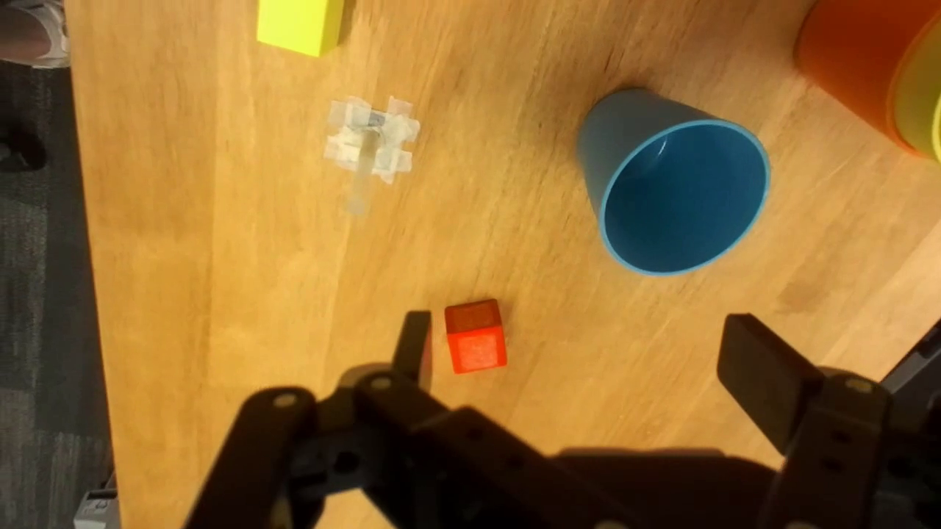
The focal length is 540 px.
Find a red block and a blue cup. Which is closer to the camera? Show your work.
Red block: at (472, 318), depth ≈ 35.3 cm
Blue cup: at (674, 164), depth ≈ 30.2 cm
Depths: 30.2 < 35.3
Answer: blue cup
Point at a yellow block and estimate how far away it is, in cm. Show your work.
Location: (298, 23)
Opposite edges: (257, 28), (340, 28)
Span in pixels = 340 - 257 = 83 px
True span ≈ 3.6 cm
Depth = focal length × true span / span in pixels = 540 × 3.6 / 83 = 23.4 cm
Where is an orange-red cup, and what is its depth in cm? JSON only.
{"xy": [861, 37], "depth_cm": 24.1}
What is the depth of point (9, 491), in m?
1.536
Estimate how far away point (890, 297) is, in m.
0.402
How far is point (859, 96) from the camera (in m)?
0.246
